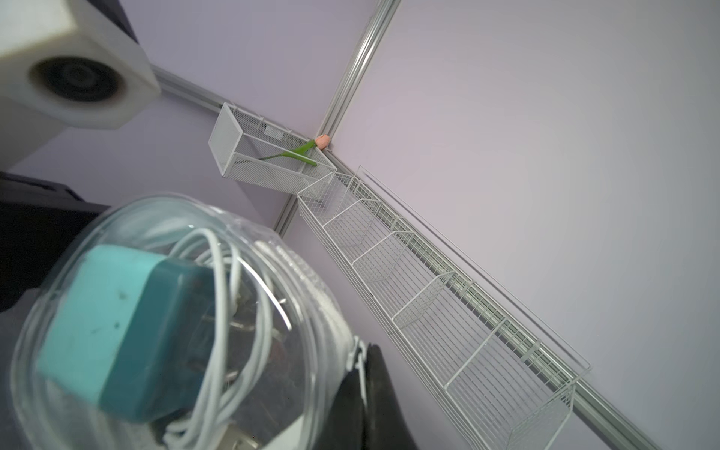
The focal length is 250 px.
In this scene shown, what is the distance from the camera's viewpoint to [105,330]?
0.08 m

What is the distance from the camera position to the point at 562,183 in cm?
39.8

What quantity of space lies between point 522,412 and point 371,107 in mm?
680

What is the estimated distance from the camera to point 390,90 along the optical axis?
0.65 metres

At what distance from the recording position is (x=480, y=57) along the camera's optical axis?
0.51 m

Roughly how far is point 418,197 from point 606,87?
33.3 cm

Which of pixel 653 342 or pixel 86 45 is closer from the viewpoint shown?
pixel 86 45

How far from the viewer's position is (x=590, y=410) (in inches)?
13.17

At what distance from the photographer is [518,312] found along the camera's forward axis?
0.42 meters

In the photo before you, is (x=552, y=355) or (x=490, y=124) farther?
(x=490, y=124)

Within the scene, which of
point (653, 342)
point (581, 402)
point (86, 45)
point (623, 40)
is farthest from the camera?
point (623, 40)

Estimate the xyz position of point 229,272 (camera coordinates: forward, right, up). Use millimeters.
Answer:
(85, -45, -17)

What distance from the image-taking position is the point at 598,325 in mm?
351

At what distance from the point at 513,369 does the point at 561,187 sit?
0.933 feet

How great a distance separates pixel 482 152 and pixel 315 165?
44.0cm

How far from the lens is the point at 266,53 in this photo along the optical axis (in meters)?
0.58

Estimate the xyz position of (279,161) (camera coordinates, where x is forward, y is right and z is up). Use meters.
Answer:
(0.678, -0.221, 0.143)
